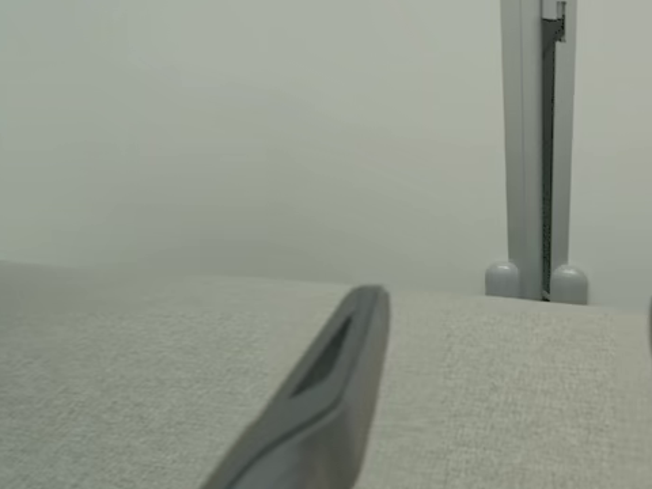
- the grey post seen at (x=529, y=63) z-depth: 57.5cm
- the grey post seen at (x=529, y=63) ↔ point (x=587, y=113) distance: 6.9cm
- lens-to-point (x=514, y=82) distance: 58.7cm
- estimated depth of point (x=626, y=156): 56.3cm
- depth at point (x=443, y=215): 67.4cm
- point (x=567, y=94) depth: 56.8cm
